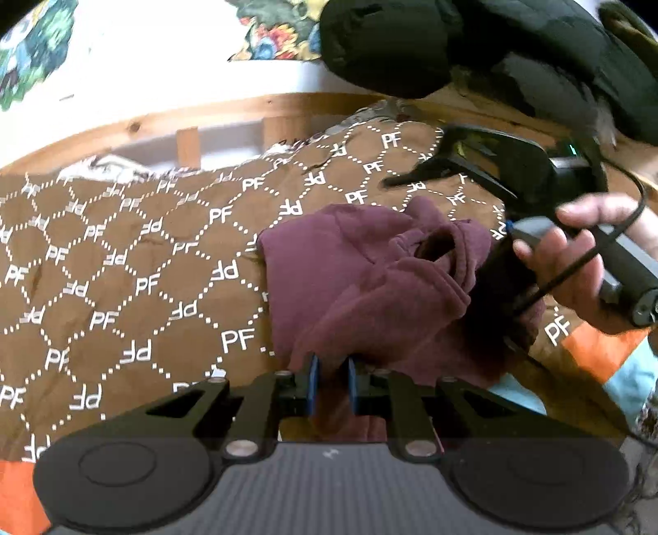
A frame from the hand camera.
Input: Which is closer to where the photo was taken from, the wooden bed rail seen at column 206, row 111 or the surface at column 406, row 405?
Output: surface at column 406, row 405
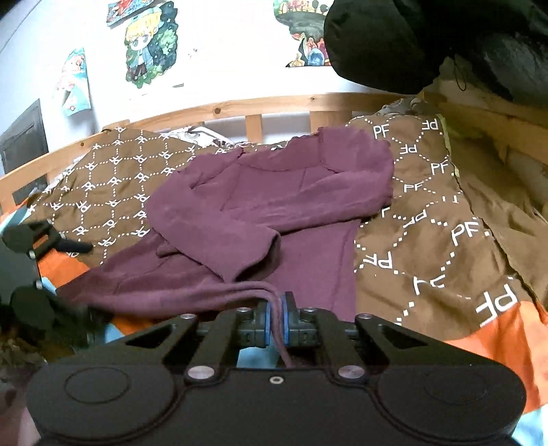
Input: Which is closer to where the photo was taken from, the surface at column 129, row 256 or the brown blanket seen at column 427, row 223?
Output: brown blanket seen at column 427, row 223
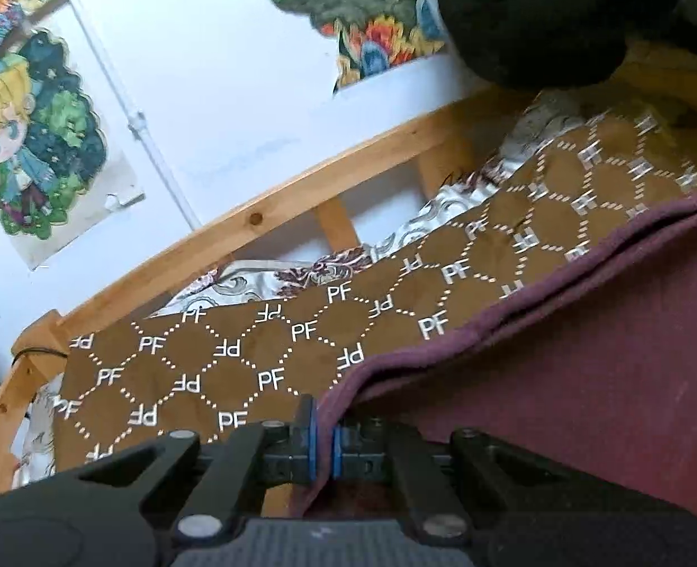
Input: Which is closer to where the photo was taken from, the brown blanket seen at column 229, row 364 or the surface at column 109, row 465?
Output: surface at column 109, row 465
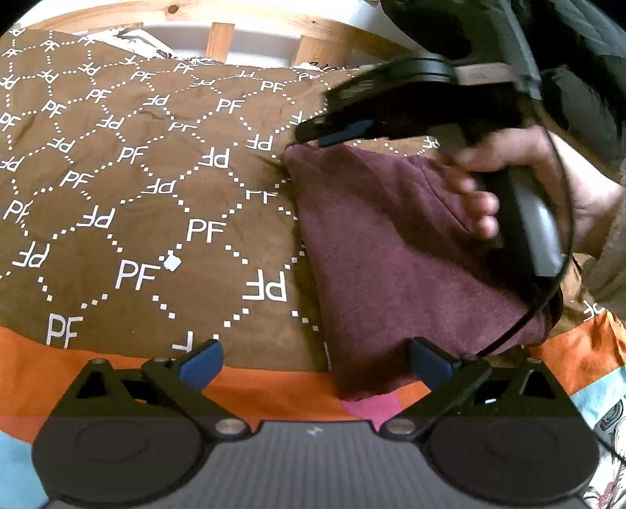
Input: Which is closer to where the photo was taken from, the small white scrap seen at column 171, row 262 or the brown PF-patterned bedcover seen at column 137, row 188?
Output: small white scrap
